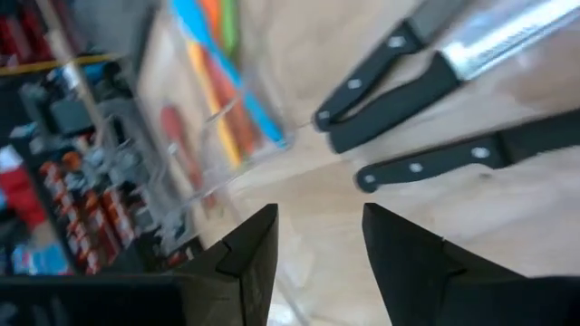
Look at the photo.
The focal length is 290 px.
Operator: Should someone push the black-handled knife at pixel (502, 148) leftward, as the camera sees it, to bring it within the gripper's reach?
Robot: yes
Operator: Should a rope on the blade at pixel (430, 17) be pulled leftwards to centre it in the frame?
Robot: yes
